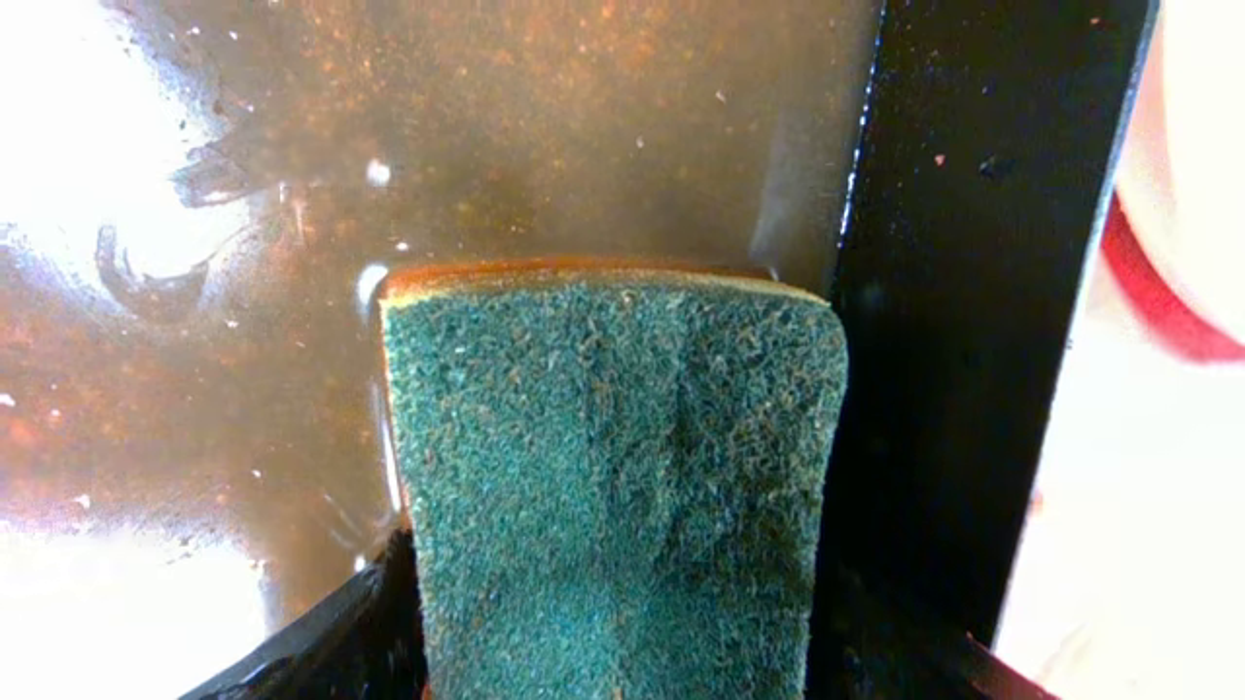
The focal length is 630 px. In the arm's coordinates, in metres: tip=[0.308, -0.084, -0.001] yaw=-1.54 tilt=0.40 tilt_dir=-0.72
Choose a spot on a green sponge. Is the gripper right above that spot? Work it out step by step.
Green sponge: pixel (613, 485)
Going straight down, the gripper lands at: (618, 575)
Error right in the image: about -0.005 m
Error up in the image: about 0.021 m
Image right, in the arm's axes = (cos(yaw), sin(yaw)) = (cos(-1.54), sin(-1.54)) = (0.031, -1.000)
Image up, in the arm's axes = (-sin(yaw), cos(yaw)) = (1.000, 0.031)
Move = error right * image right + error up * image up = -0.005 * (0.031, -1.000) + 0.021 * (1.000, 0.031) = (0.021, 0.006) m
Goal = tip + move = (0.308, -0.084) + (0.021, 0.006) = (0.329, -0.078) m
Length of the move = sqrt(0.021^2 + 0.006^2) = 0.022 m
Lined up (within 0.02 m)? 0.022 >= 0.02, so no
